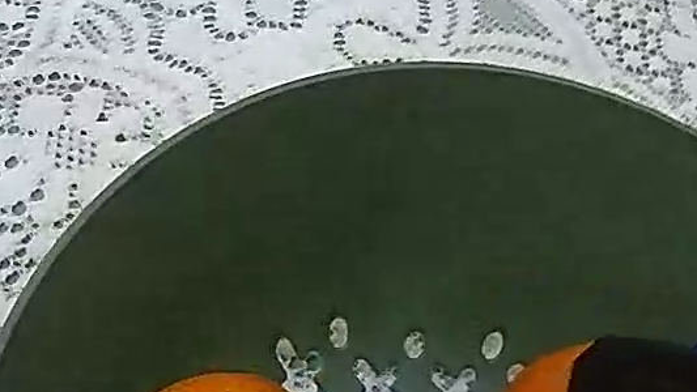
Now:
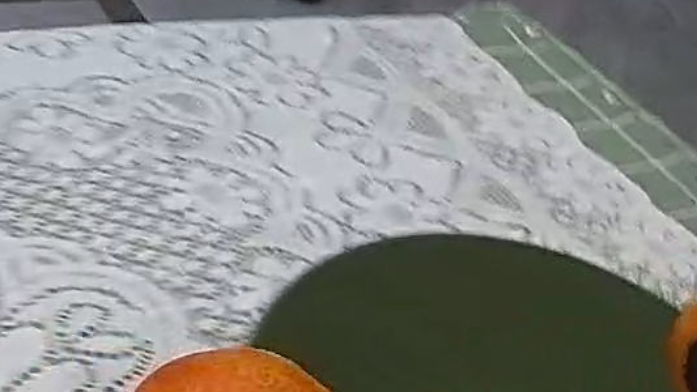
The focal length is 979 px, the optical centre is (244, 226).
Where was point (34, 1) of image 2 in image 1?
out of view
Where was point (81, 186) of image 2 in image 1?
out of view
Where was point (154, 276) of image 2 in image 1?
out of view
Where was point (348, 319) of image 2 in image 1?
[159, 279]
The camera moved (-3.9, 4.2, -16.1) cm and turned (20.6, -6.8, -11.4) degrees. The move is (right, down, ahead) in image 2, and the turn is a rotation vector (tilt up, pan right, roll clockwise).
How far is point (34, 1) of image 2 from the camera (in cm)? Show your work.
Same point in image 1: out of view, so can't triangulate
Depth by eye: about 155.6 cm
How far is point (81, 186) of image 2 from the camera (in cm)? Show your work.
Same point in image 1: out of view, so can't triangulate
Depth by eye: about 47.0 cm
